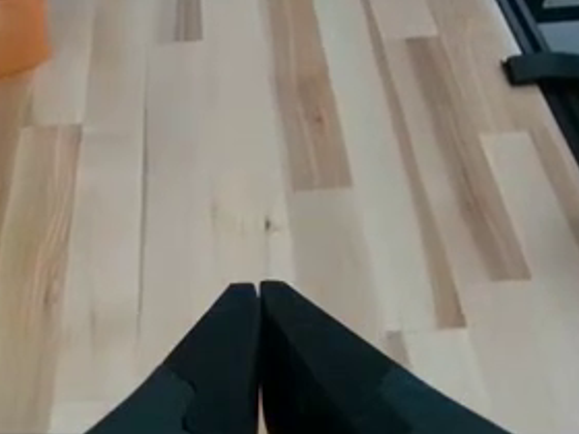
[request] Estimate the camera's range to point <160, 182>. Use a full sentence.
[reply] The estimated depth of point <160, 182> from the camera is 17.1 inches.
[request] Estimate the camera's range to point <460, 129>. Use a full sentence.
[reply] The estimated depth of point <460, 129> from the camera is 18.8 inches.
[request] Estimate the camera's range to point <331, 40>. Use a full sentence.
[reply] The estimated depth of point <331, 40> from the camera is 20.9 inches.
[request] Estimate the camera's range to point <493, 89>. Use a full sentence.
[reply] The estimated depth of point <493, 89> from the camera is 19.8 inches.
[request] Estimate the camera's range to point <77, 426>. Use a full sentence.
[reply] The estimated depth of point <77, 426> from the camera is 13.2 inches.
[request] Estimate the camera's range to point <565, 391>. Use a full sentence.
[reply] The estimated depth of point <565, 391> from the camera is 14.3 inches.
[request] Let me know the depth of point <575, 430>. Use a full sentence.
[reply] From the viewpoint of this photo, point <575, 430> is 13.8 inches away.
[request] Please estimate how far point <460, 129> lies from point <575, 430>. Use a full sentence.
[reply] The direct distance between point <460, 129> and point <575, 430> works out to 8.2 inches.
